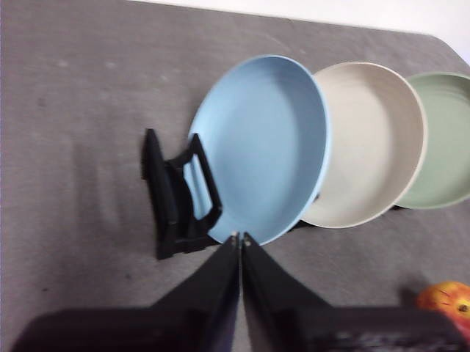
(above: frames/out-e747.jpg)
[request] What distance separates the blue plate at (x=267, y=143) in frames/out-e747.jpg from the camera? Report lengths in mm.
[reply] around 365 millimeters
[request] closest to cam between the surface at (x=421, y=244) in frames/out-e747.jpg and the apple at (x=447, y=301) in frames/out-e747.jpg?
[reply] the apple at (x=447, y=301) in frames/out-e747.jpg
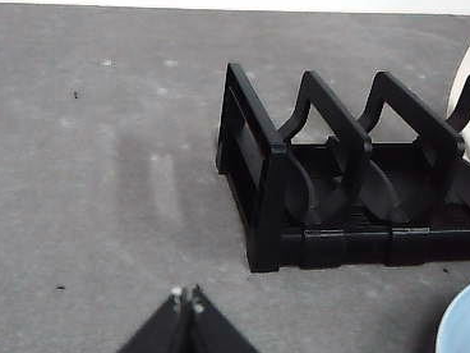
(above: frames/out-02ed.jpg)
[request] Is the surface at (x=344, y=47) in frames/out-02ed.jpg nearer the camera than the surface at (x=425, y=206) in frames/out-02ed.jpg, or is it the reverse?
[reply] the surface at (x=425, y=206) in frames/out-02ed.jpg
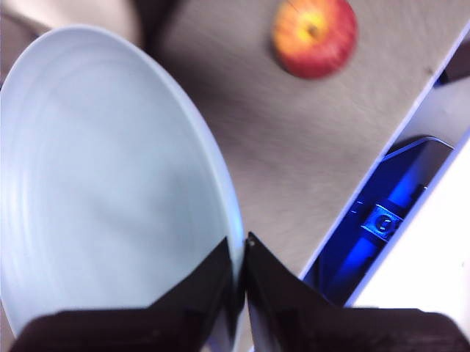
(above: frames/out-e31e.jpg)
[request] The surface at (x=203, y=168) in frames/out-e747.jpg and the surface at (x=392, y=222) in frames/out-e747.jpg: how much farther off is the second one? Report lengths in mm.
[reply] around 134 millimeters
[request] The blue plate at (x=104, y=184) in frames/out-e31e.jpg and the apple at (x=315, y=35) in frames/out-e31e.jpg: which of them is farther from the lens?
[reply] the apple
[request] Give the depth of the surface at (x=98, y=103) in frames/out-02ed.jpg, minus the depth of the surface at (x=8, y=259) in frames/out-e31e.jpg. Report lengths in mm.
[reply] 263 millimeters
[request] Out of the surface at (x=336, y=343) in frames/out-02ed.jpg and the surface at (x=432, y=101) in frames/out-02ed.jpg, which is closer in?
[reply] the surface at (x=336, y=343) in frames/out-02ed.jpg
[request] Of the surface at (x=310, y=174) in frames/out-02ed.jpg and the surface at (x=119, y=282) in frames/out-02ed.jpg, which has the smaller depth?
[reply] the surface at (x=119, y=282) in frames/out-02ed.jpg
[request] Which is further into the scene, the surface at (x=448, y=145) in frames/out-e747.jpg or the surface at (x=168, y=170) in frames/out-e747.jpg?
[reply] the surface at (x=448, y=145) in frames/out-e747.jpg
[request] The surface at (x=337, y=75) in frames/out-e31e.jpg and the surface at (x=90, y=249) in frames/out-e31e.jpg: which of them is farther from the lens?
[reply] the surface at (x=337, y=75) in frames/out-e31e.jpg
